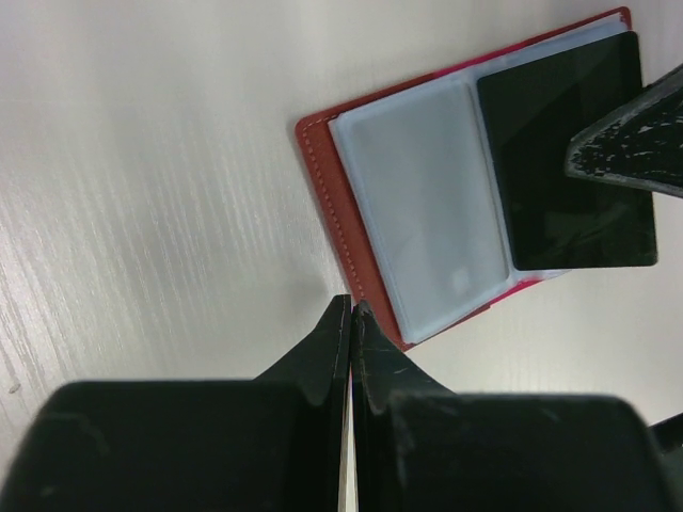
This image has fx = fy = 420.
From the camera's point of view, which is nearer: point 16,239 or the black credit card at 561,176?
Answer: point 16,239
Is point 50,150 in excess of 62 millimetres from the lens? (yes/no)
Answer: yes
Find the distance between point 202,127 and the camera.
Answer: 139 millimetres
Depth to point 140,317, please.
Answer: 145 millimetres
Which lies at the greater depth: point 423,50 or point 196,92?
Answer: point 423,50
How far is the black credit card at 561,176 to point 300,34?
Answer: 111 millimetres
